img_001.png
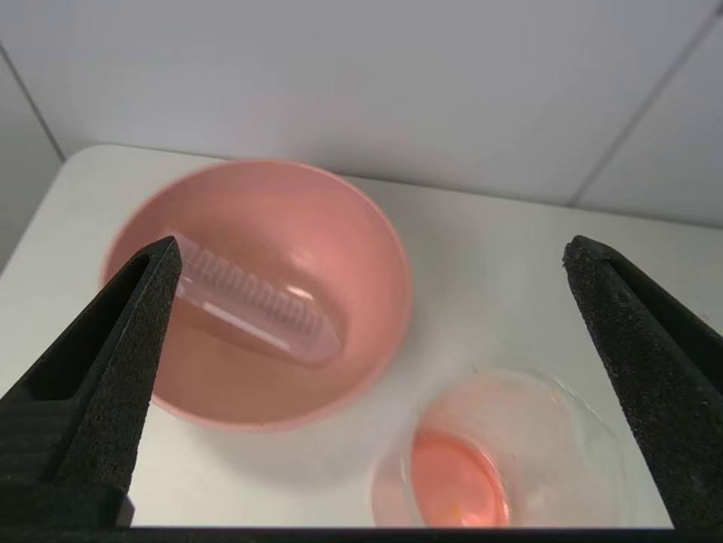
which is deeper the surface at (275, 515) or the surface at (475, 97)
I'd go with the surface at (475, 97).
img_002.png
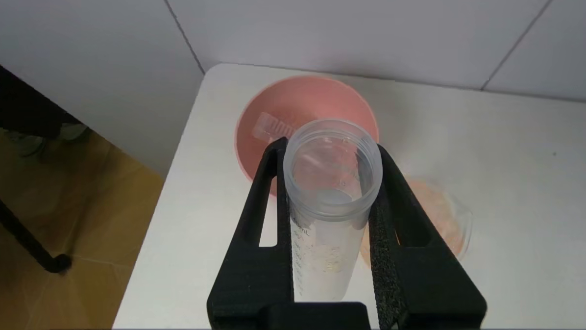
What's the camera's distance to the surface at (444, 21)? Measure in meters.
Its depth is about 0.328 meters.
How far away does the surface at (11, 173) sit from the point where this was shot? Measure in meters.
It's about 1.343 meters away.
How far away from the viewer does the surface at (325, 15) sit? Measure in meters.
About 0.348 meters from the camera.
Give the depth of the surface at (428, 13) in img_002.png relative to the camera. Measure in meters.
Depth: 0.322 meters.
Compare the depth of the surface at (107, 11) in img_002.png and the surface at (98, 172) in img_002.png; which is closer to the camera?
Closer: the surface at (107, 11) in img_002.png
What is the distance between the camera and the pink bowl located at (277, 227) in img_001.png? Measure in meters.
Approximately 0.298 meters.
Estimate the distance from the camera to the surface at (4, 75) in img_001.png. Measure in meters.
Maybe 0.302 meters.
